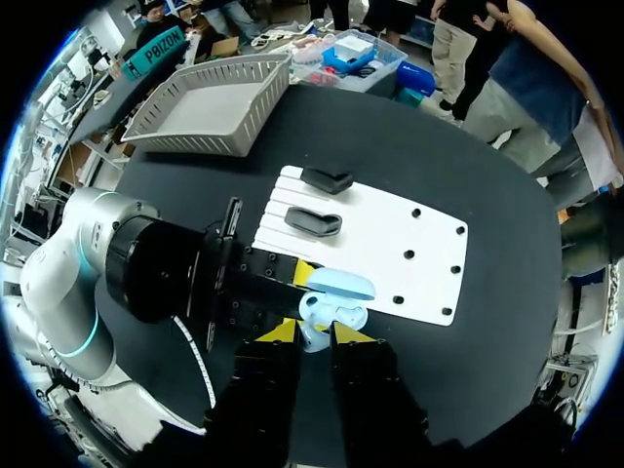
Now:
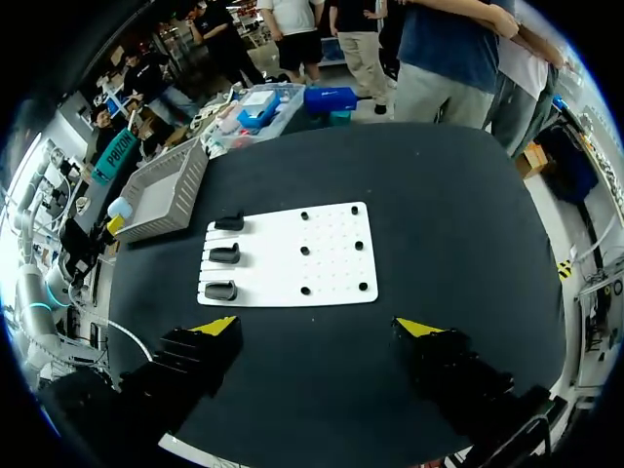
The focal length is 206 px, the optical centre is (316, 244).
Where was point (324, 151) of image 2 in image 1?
[437, 144]
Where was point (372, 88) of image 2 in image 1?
[447, 83]
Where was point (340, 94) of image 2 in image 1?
[421, 75]
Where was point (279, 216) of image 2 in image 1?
[388, 200]
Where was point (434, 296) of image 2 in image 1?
[483, 335]
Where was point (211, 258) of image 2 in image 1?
[288, 219]
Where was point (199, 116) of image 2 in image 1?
[266, 36]
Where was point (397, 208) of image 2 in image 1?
[487, 242]
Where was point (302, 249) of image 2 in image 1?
[408, 252]
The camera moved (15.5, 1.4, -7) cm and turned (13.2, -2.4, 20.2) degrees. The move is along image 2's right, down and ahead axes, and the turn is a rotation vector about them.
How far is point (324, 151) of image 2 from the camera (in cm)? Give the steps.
Match in image 1: (437, 144)
Lens distortion: too large to triangulate
Depth by eye: about 40.3 cm
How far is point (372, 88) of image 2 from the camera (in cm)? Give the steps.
Match in image 1: (447, 83)
Lens distortion: too large to triangulate
Depth by eye: about 144.1 cm
